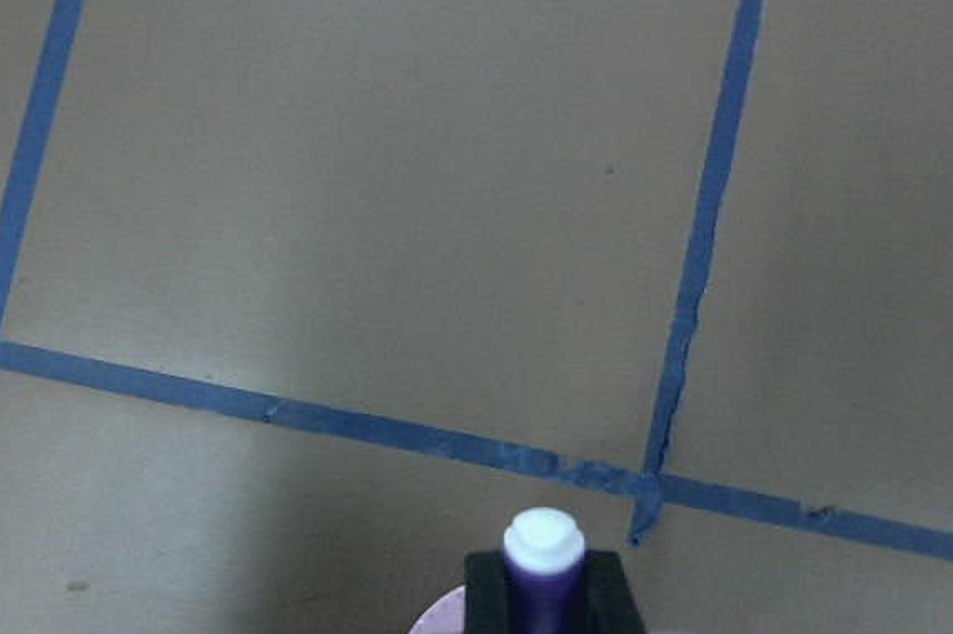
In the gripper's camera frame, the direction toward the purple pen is up.
